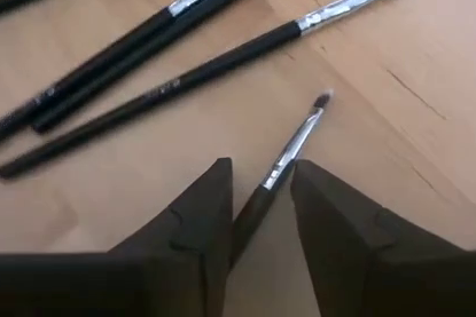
Which side edge of the image, right or left, would the silver ferrule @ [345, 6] reach first if pushed sideways along the shortest route out?
=> right
Going by the picture, should the silver ferrule be shifted right or left to make it more off-centre?
=> right
